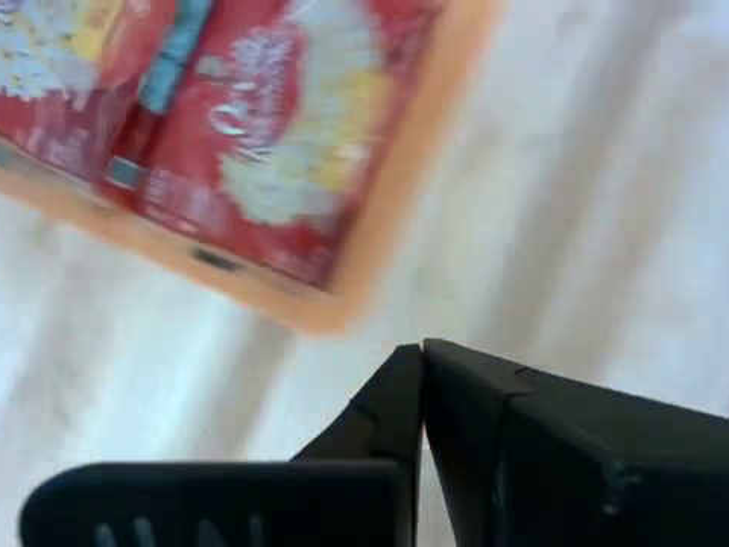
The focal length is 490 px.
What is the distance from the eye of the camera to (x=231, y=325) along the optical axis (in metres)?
0.290

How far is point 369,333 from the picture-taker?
11.56 inches

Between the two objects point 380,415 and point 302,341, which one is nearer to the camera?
point 380,415

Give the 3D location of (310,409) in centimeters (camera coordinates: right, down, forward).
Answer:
(-3.2, 8.0, 29.1)

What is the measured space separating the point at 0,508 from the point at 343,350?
21.4cm

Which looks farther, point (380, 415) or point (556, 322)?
point (556, 322)

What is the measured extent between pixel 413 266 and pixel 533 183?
0.089 meters

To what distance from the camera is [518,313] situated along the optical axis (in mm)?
297

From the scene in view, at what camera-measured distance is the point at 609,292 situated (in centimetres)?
29.9

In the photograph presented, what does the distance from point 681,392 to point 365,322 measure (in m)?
0.201

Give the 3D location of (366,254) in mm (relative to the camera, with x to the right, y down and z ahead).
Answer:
(1, -11, 286)

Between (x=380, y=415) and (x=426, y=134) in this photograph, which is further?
(x=426, y=134)

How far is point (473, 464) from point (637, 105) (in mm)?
309

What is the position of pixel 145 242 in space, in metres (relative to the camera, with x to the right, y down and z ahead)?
(-0.128, -0.018, 0.289)

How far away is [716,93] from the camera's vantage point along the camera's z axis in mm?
300

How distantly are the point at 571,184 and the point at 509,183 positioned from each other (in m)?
0.039

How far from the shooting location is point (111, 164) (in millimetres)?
249

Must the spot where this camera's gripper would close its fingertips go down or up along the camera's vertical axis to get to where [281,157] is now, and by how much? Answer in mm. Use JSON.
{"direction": "up", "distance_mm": 80}

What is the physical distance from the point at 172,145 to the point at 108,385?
14.4cm

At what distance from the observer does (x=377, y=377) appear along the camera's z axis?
0.271ft

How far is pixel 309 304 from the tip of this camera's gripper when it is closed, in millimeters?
188

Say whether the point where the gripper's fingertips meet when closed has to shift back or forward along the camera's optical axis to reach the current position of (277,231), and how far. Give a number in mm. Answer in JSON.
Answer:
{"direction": "forward", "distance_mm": 145}

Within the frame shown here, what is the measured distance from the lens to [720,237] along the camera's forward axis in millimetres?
300

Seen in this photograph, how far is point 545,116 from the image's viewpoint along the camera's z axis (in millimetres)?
298

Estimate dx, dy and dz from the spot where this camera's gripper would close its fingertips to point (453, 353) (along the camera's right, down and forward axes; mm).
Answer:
(5, -5, -17)
